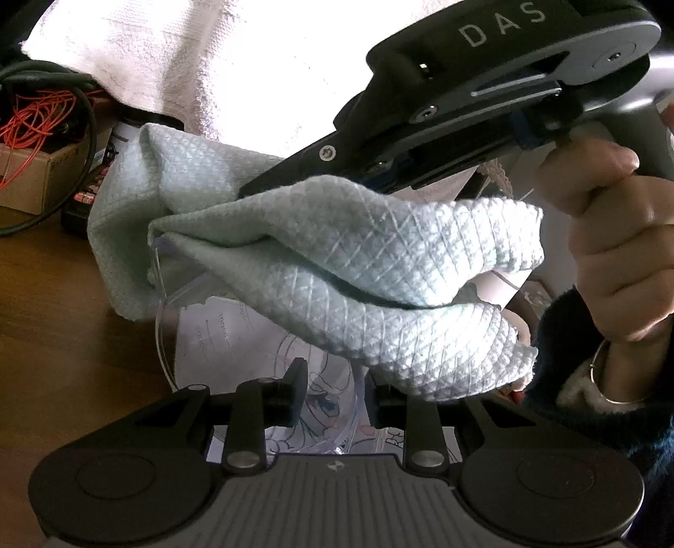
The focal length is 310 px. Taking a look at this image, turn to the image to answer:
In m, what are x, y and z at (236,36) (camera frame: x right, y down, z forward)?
(-0.087, -0.225, 0.195)

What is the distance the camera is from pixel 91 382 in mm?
106

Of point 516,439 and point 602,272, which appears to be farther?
point 602,272

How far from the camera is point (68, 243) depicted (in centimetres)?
15.3

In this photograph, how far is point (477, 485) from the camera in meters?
0.05

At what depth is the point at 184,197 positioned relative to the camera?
0.09 meters

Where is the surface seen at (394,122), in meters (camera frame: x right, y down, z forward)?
(0.014, -0.040, 0.065)

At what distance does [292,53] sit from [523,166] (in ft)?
1.65

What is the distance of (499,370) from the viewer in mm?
64

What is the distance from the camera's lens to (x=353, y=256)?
61 mm

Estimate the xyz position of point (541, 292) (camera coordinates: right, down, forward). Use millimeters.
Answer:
(315, -1, 408)

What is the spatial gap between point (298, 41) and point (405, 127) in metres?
0.26

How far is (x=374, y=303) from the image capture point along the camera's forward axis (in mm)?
66

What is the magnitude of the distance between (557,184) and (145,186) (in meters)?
0.14

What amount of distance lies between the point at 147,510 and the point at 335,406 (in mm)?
138

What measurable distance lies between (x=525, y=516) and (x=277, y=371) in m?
0.15

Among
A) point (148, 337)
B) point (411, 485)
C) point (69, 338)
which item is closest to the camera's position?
point (411, 485)

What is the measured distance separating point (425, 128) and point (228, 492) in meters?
0.09

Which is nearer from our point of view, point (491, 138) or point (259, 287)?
point (259, 287)

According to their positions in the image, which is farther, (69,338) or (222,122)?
(222,122)

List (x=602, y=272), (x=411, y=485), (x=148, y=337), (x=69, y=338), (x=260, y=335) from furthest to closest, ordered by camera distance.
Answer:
(x=260, y=335) → (x=148, y=337) → (x=69, y=338) → (x=602, y=272) → (x=411, y=485)

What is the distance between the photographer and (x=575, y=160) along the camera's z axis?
0.07 m

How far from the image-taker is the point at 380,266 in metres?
0.06
